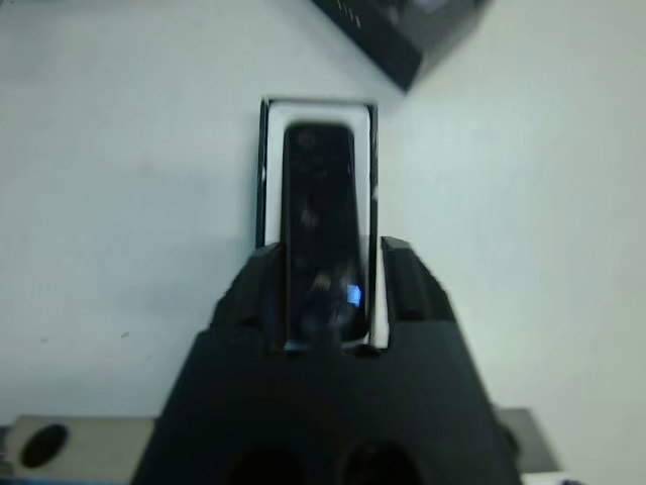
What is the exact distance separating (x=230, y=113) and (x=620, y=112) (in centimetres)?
23.8

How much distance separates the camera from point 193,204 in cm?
16.1

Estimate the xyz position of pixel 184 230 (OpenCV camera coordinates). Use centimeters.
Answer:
(-7.9, -1.5, 15.9)

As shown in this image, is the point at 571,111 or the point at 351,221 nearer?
the point at 351,221

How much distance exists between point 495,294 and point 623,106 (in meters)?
0.149

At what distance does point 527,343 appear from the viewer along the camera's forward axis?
0.541ft

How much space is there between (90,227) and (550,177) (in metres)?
0.258

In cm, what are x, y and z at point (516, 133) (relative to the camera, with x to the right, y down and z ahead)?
(10.8, -7.4, 17.6)

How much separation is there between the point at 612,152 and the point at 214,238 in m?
0.240

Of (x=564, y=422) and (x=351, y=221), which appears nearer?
(x=351, y=221)

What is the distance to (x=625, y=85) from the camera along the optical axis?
18.4 cm

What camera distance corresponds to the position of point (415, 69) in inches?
6.16

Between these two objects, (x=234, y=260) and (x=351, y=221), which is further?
(x=234, y=260)

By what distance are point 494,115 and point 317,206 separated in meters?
0.127

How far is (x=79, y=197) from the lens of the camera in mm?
157

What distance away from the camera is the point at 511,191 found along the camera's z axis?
6.80 inches

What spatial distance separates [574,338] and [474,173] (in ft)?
0.357

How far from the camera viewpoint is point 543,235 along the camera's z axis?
171 mm

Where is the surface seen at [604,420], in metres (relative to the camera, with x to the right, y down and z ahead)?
(0.153, 0.091, 0.165)

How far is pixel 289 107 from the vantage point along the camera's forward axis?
0.145 m

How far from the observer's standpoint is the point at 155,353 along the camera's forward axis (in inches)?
5.99
